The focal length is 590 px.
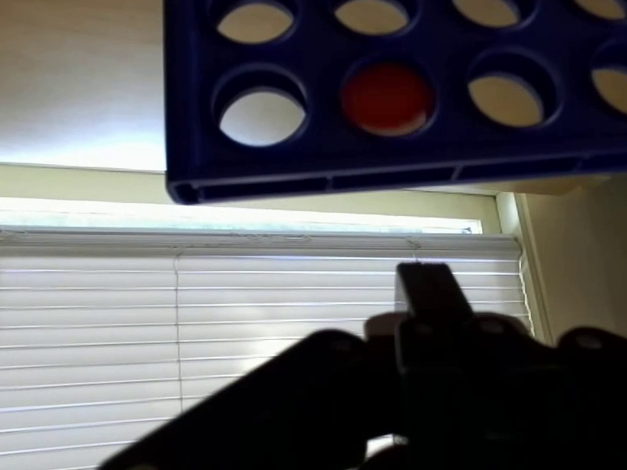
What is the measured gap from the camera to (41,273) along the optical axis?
67.7 cm

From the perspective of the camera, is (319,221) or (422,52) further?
(319,221)

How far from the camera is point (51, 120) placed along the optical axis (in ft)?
1.925

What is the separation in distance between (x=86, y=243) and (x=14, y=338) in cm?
12.9

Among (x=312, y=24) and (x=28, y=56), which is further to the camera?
(x=28, y=56)

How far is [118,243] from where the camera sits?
0.715m

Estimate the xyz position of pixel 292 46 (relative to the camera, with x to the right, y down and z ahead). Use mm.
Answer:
(-6, -52, 163)

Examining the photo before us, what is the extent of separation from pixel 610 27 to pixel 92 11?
0.387m

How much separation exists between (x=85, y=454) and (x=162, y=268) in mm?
219

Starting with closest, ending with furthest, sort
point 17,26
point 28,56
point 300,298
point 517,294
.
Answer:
point 17,26, point 28,56, point 300,298, point 517,294

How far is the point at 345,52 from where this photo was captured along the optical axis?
0.163 m

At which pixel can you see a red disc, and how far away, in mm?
(388,99), 160 mm

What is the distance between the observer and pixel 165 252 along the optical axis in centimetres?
73.0

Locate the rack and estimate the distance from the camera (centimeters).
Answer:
[317,152], 15.3 centimeters

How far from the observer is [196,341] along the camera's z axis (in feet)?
2.316

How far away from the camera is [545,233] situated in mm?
834

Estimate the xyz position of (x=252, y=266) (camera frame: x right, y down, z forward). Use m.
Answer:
(-0.077, 0.040, 0.755)

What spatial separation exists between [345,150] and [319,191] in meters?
0.015

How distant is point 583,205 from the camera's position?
873 mm
